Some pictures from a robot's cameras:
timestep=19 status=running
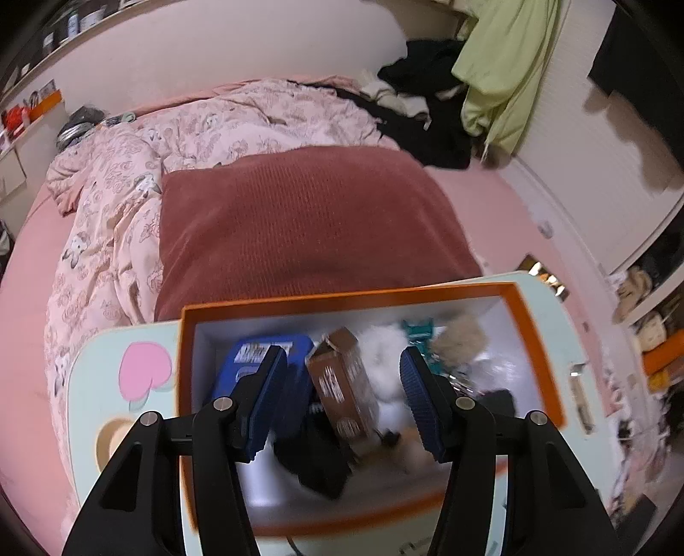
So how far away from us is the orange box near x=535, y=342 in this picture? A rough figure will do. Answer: 16 centimeters.
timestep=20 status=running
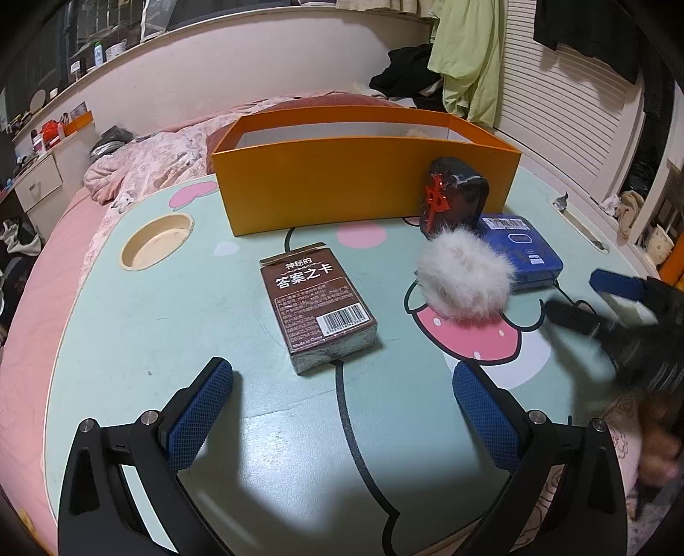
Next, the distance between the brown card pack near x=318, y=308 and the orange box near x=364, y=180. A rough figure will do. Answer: 10 centimeters.
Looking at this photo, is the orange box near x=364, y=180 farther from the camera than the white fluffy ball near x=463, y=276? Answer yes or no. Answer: Yes.
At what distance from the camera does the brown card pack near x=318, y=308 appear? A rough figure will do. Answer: 12 centimeters.
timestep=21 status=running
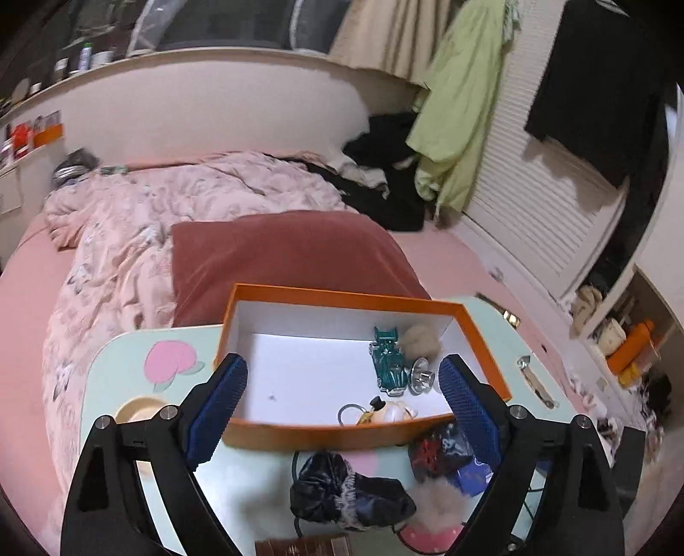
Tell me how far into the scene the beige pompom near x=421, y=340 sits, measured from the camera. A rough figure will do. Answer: 26 centimeters.
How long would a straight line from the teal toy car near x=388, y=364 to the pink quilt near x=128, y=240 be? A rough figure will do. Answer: 56 centimeters.
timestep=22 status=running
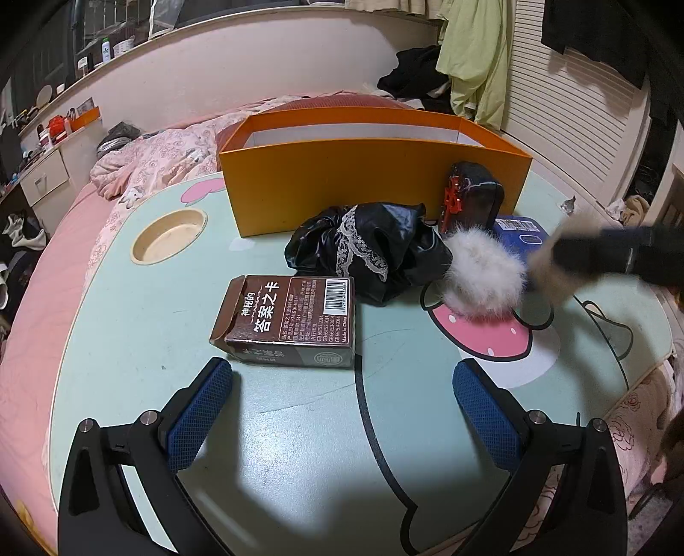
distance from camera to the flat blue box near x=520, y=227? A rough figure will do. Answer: 17 centimeters.
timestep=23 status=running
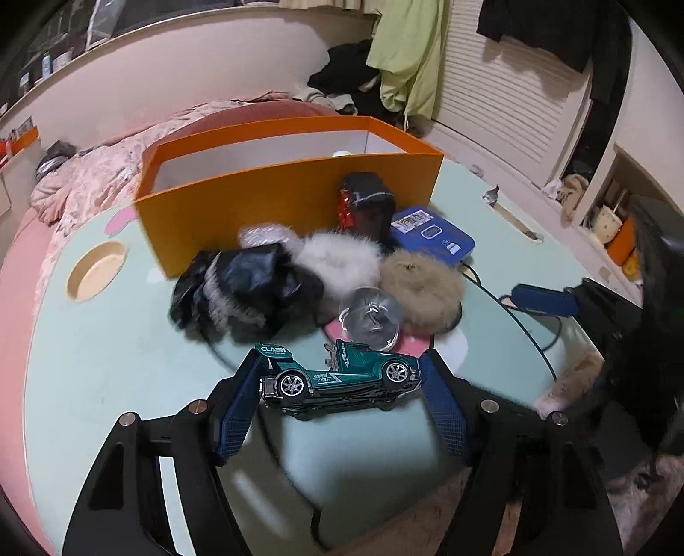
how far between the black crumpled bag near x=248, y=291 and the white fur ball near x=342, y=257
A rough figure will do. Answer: 6 centimeters.
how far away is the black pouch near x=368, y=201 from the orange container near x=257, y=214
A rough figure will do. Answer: 7 centimeters.
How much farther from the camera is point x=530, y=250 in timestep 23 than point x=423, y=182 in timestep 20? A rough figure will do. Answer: 6 centimeters.
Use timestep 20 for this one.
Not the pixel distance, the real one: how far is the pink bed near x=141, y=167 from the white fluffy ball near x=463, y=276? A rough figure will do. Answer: 75 centimeters.
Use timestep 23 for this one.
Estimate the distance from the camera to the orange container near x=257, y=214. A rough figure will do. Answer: 16 centimeters.
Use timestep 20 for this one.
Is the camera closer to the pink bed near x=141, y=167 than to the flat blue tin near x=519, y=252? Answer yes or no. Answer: No.
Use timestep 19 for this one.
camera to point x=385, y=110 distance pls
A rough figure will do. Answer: 85 centimeters.
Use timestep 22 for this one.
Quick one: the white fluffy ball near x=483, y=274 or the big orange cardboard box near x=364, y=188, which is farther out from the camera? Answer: The big orange cardboard box.
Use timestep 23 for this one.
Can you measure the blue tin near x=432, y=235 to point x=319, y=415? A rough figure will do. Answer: 15 centimeters.
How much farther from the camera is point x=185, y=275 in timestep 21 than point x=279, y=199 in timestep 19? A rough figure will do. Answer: 10 centimeters.
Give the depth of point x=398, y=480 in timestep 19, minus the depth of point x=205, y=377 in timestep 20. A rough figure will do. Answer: 6 centimeters.
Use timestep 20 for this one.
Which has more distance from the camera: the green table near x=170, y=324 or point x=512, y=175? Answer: Point x=512, y=175.
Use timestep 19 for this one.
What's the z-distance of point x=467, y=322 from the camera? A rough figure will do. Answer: 19 centimeters.
